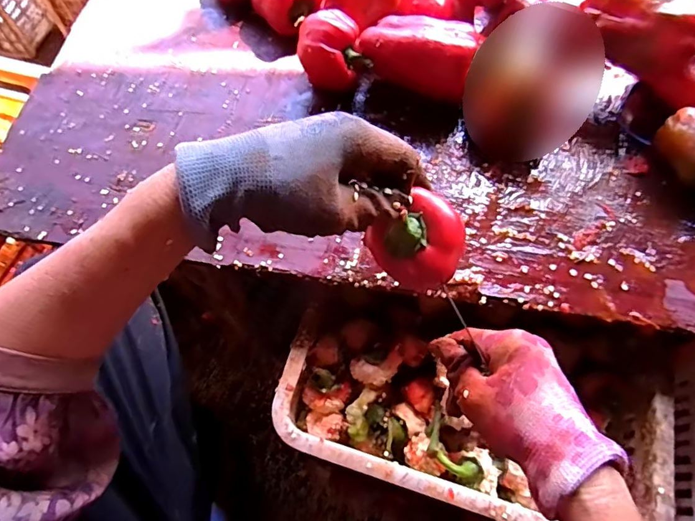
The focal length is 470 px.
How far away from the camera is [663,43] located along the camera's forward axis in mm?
432

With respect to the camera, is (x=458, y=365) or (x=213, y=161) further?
(x=458, y=365)

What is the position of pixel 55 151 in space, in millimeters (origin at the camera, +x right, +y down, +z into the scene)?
(-308, -115, 490)

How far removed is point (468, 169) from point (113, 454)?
15.35 inches

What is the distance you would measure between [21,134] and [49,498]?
0.414m

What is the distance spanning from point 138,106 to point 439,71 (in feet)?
1.081

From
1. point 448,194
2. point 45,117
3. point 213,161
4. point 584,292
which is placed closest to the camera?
point 213,161

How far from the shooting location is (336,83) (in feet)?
1.637

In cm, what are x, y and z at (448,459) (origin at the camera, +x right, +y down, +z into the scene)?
(9.4, 18.4, 43.3)

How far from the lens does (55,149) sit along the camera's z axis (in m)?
0.492

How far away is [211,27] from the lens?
58.2 centimetres

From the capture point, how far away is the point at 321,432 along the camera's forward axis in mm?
467

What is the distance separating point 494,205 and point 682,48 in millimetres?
216

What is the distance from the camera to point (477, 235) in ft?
1.454

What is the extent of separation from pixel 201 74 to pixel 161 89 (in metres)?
0.049

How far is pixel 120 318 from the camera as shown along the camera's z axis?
263 millimetres

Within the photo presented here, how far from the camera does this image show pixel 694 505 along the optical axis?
0.463 meters

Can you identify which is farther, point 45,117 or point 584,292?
point 45,117

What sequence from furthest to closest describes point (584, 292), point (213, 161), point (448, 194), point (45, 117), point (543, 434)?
point (45, 117) > point (448, 194) > point (584, 292) > point (543, 434) > point (213, 161)

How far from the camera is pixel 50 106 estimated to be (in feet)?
1.693

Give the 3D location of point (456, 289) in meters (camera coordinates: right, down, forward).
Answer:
(0.098, 0.026, 0.420)

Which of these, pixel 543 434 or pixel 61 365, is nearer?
pixel 61 365

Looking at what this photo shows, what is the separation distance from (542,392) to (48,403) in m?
0.278
